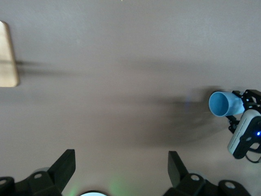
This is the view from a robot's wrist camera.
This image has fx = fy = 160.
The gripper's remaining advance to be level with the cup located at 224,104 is 32.2 centimetres.
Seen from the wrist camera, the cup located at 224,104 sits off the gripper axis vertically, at 2.0 centimetres up.
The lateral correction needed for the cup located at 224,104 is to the right.
